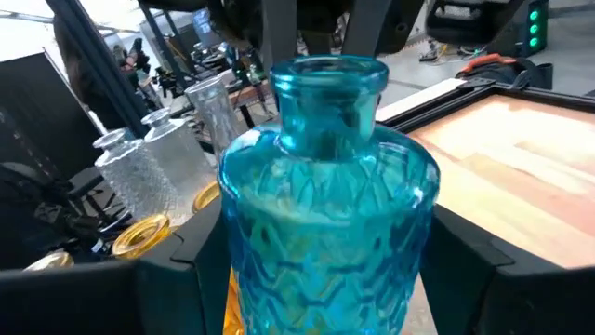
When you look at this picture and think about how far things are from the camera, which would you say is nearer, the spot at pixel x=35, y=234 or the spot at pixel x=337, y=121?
Between the spot at pixel x=35, y=234 and the spot at pixel x=337, y=121, the one that comes first in depth is the spot at pixel x=337, y=121.
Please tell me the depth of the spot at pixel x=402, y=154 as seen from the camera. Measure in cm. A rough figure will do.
The range from the camera to the spot at pixel x=402, y=154 is 9 centimetres.
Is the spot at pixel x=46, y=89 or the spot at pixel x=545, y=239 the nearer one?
For the spot at pixel x=46, y=89 versus the spot at pixel x=545, y=239, closer to the camera is the spot at pixel x=545, y=239.
